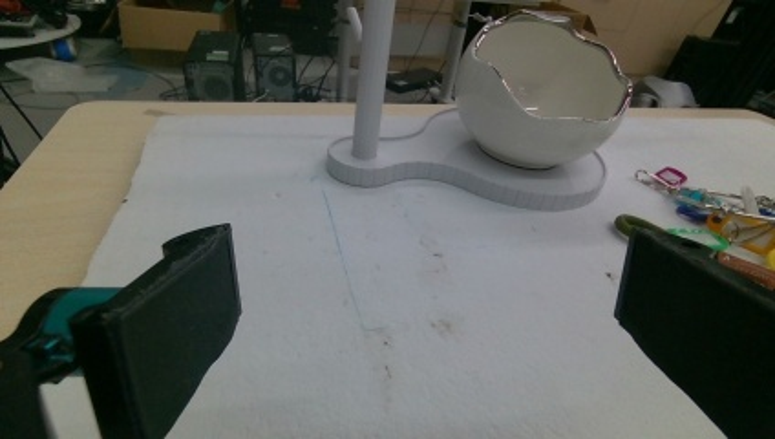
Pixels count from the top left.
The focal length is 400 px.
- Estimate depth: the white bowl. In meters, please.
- around 0.368 metres
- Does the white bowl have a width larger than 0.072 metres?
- yes
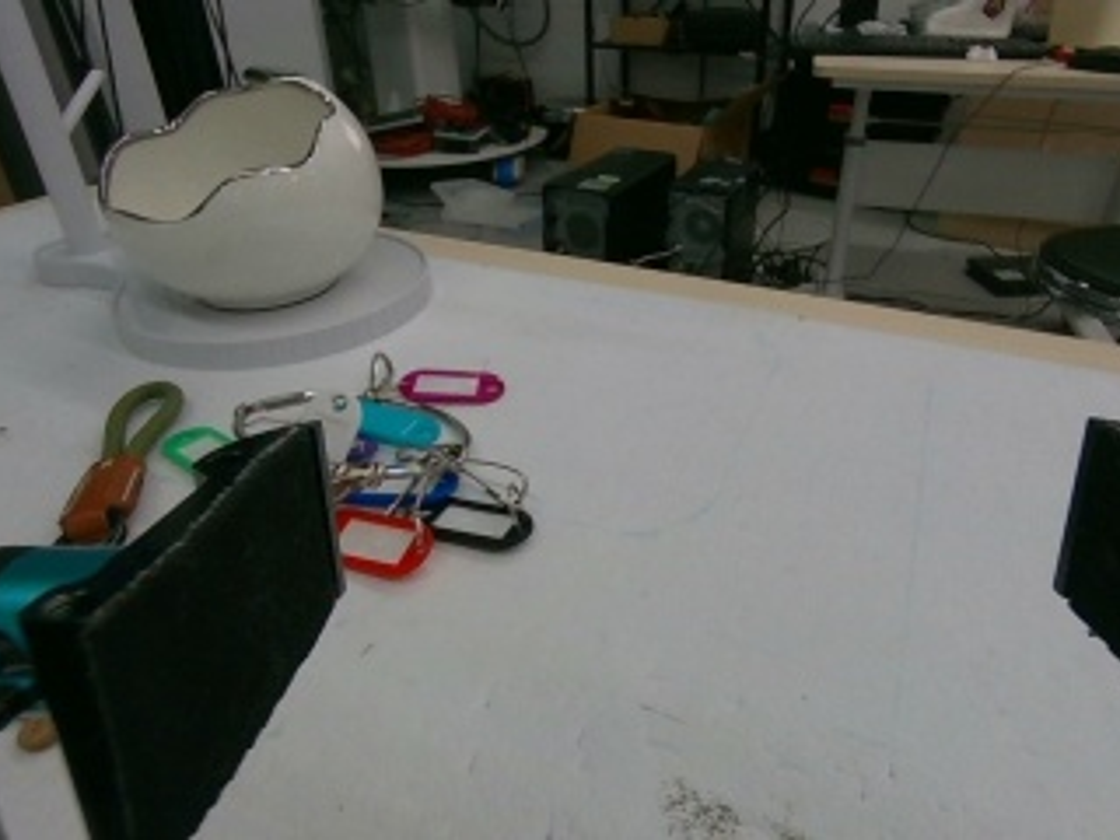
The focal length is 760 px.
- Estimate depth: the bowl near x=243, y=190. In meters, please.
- around 0.339 metres
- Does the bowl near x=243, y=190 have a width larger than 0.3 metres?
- no
